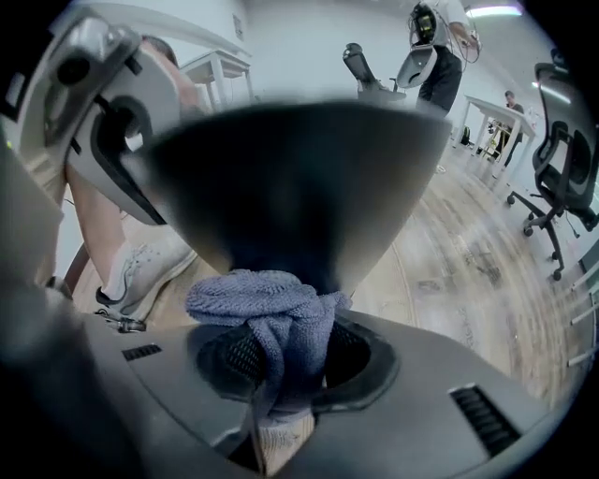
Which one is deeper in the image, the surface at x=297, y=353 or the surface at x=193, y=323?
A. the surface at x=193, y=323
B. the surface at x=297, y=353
A
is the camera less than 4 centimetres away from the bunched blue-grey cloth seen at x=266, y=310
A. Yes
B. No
B
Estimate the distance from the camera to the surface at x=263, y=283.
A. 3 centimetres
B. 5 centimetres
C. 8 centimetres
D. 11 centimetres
C
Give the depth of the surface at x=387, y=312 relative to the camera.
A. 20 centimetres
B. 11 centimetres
A
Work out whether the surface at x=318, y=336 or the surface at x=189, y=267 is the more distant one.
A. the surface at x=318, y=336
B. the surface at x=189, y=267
B
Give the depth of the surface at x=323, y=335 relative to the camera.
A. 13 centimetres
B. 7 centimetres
B
